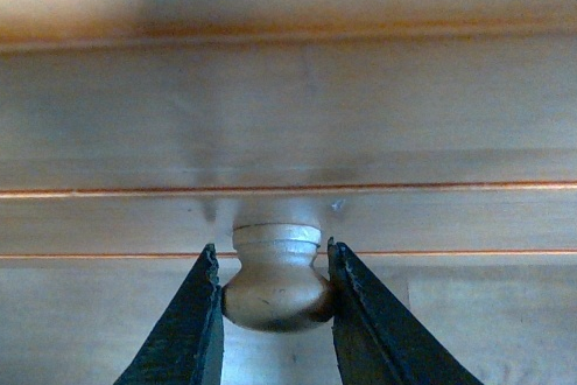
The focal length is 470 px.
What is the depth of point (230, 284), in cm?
9.0
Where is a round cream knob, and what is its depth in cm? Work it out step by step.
Pixel: (278, 294)
Edges: (278, 224), (278, 330)
Apparent span = 330 - 224 = 106 px
True span: about 2.0 cm
Depth = focal length * true span / apparent span = 470 * 2.0 / 106 = 8.9 cm
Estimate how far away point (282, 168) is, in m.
0.073
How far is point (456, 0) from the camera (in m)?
0.045
